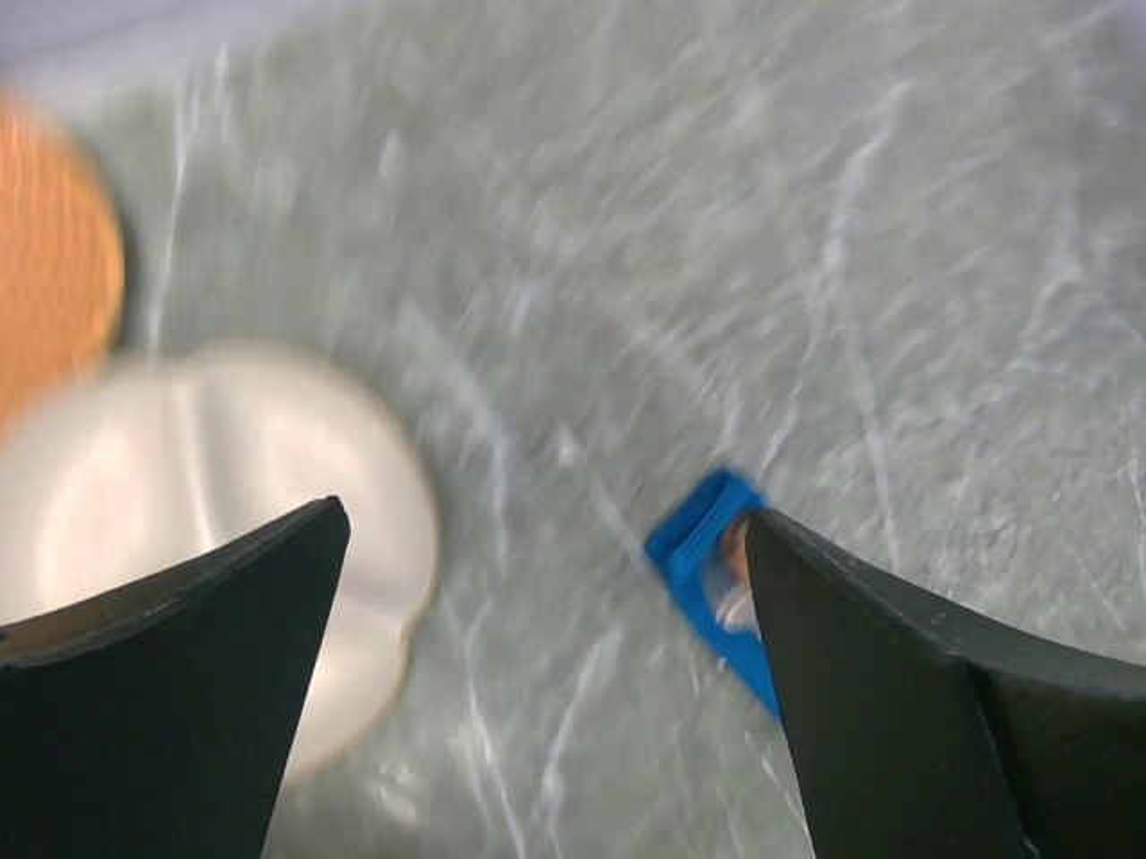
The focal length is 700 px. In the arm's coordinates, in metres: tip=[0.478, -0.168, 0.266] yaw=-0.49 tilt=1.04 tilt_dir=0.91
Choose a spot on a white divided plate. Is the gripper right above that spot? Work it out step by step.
White divided plate: pixel (153, 464)
Where the gripper would land: (443, 523)
Gap right in the picture ≈ -0.137 m
Gap up in the picture ≈ 0.027 m
Picture right, in the arm's axes = (cos(yaw), sin(yaw)) = (cos(-0.49), sin(-0.49)) = (0.882, -0.471)
Picture up, in the arm's axes = (-sin(yaw), cos(yaw)) = (0.471, 0.882)
Move = gap right × picture right + gap up × picture up = -0.137 × (0.882, -0.471) + 0.027 × (0.471, 0.882) = (-0.108, 0.088) m
Target = tip + move = (0.478, -0.168) + (-0.108, 0.088) = (0.370, -0.080) m
Distance to move = √((-0.108)² + 0.088²) = 0.139 m
Lined up (within 0.02 m)? 0.139 ≥ 0.02, so no
